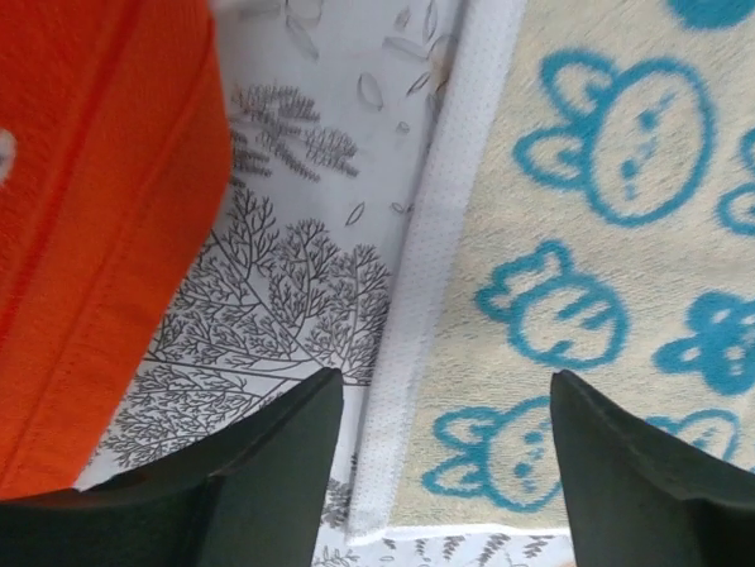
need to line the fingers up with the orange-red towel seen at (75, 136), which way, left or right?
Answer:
Left for the orange-red towel seen at (75, 136).
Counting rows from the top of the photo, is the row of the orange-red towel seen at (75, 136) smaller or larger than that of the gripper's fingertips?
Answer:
The row number is smaller for the orange-red towel seen at (75, 136).
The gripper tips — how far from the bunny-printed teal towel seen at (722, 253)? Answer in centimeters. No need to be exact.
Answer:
It measures 12 centimeters.
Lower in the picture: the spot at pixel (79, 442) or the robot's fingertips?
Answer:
The spot at pixel (79, 442) is lower in the picture.
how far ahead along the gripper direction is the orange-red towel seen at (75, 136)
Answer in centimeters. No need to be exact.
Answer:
Around 2 centimeters forward.
